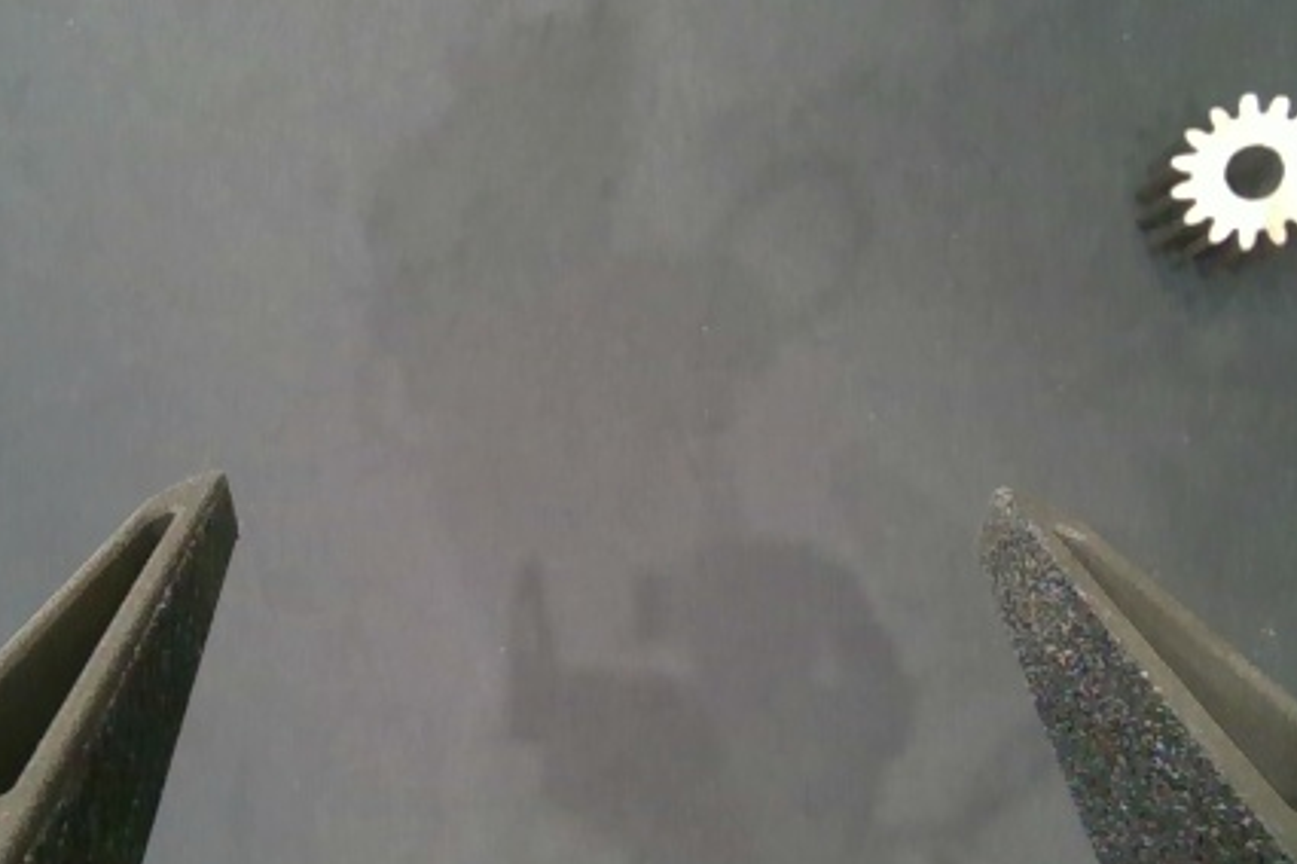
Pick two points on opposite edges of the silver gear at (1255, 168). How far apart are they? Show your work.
Actual size ≈ 4.1 cm
Endpoints: (1255, 96), (1255, 245)
Size in pixels = 245 − 96 = 149 px
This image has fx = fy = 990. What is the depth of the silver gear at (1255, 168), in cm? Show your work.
Depth = focal length × actual size ÷ size in pixels = 990 × 4.1 ÷ 149 = 27.2 cm
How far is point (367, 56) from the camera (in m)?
0.346
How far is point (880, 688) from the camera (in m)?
0.321
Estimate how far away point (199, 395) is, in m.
0.362
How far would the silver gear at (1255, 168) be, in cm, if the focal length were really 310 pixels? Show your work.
Depth = focal length × actual size ÷ size in pixels = 310 × 4.1 ÷ 149 = 8.5 cm
